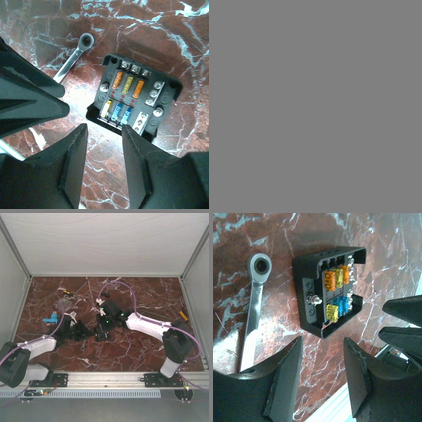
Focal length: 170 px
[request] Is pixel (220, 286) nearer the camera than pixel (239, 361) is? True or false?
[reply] true
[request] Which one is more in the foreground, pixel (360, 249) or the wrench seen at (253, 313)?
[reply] the wrench seen at (253, 313)
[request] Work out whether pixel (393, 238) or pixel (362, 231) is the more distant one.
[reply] pixel (393, 238)
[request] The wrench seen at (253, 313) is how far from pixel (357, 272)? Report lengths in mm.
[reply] approx. 177 millimetres
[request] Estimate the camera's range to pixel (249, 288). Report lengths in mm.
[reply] approx. 139 millimetres
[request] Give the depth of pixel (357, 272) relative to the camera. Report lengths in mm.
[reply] approx. 260 millimetres
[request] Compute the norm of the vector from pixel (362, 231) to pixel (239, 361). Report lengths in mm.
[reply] approx. 223 millimetres
